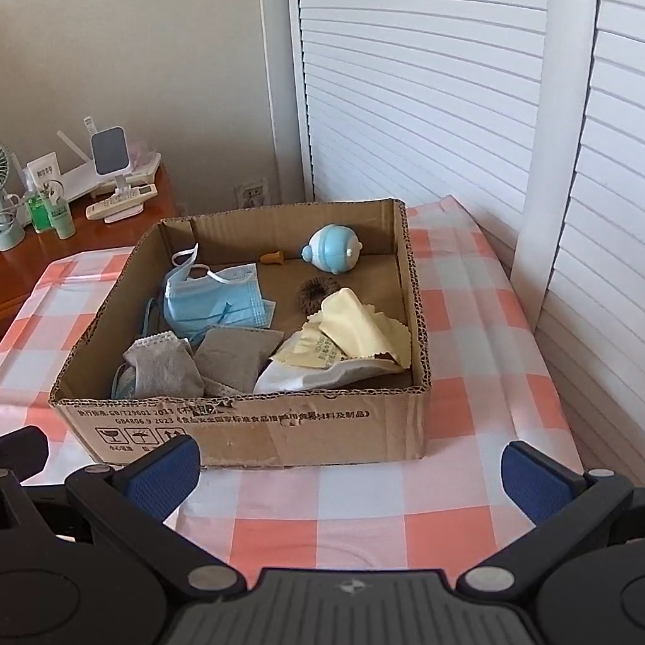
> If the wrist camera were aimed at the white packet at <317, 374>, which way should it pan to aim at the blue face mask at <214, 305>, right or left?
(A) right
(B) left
(B)
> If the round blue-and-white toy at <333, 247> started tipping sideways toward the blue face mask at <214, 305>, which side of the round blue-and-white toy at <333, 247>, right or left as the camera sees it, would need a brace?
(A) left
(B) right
(A)
